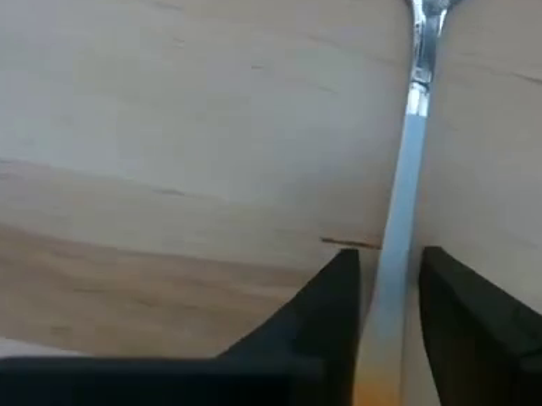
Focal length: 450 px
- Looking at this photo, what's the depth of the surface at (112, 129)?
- 114 millimetres
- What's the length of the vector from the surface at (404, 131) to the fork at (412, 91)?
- 10 millimetres
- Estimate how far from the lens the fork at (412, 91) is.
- 102 millimetres
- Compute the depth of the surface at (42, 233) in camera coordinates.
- 118 millimetres
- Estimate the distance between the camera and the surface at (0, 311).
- 120 millimetres
